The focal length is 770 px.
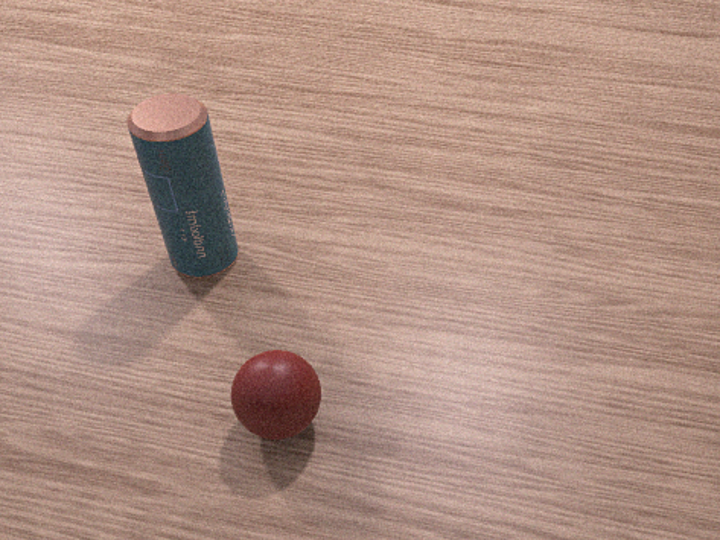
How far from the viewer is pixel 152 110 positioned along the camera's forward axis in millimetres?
537

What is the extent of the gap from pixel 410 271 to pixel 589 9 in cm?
48.2

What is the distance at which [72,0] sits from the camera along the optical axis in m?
0.952

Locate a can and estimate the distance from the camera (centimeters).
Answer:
(184, 183), 54.5 centimeters

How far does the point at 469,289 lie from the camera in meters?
0.590

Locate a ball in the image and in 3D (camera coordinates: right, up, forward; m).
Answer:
(276,394), at (-0.050, -0.075, 0.466)

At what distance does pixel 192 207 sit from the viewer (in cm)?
56.0

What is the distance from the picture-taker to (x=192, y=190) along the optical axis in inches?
21.70

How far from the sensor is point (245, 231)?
0.649 metres

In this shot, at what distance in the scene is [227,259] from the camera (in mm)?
609

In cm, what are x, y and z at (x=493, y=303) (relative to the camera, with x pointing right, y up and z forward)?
(10.2, -2.6, 57.9)

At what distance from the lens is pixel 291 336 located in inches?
22.25

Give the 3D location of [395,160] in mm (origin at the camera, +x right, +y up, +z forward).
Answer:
(33, 99, 711)
